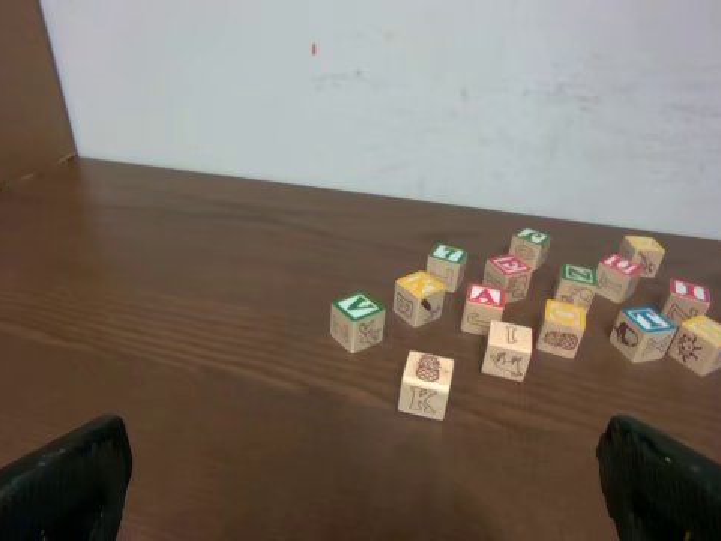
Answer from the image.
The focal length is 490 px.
What's the distance between the point at x=211, y=453 and the point at x=440, y=278? I need it in cm. Just the number.
=> 24.5
How far is it from the point at x=541, y=266 over to the point at x=149, y=211? I need it in cm. Just the number.
=> 43.5
Who is nearer to the camera, the point at x=541, y=266 or the point at x=359, y=301?
=> point at x=359, y=301
I'd like to know the distance between the point at x=89, y=77 and the point at x=359, y=301. I need it in cm. Just the number.
=> 52.2
Along the viewing direction, how far away is the point at x=493, y=460? I need it in cm. Just the number.
=> 29.3
